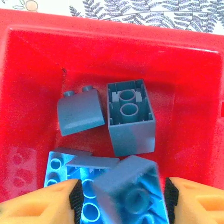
How far does the camera sit from the red bin at [197, 96]?
=> Roughly 11.2cm.
How far does the camera sit from the tall block at [130, 115]?
=> Roughly 12.8cm.
Would the gripper have to move left or right to meet the red bin at [197, 96]?
=> Right.
